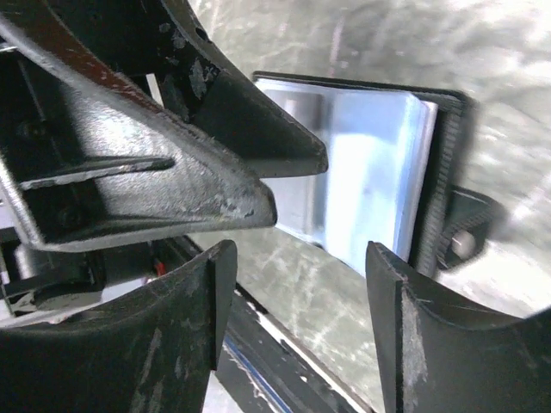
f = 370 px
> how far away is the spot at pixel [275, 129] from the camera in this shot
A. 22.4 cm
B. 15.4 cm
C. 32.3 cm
B
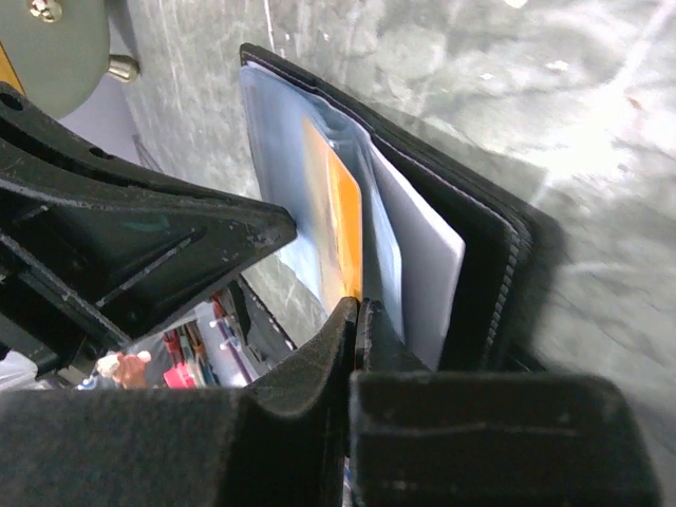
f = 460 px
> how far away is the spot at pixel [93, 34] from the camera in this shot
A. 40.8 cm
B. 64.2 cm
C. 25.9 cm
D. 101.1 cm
A
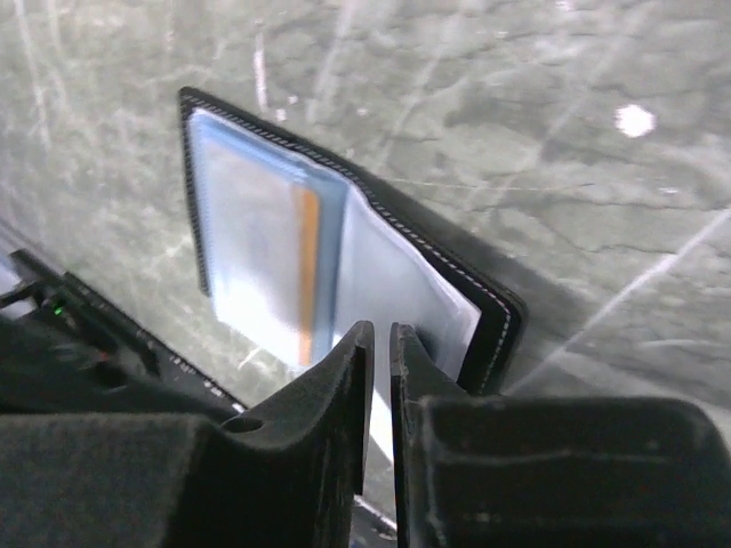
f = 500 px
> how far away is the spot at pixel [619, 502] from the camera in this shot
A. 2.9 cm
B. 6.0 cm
A
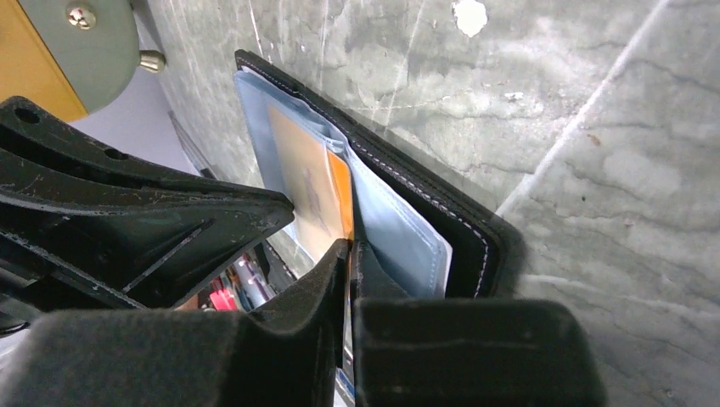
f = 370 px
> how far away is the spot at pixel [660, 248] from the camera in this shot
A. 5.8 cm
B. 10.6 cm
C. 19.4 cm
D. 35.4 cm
A
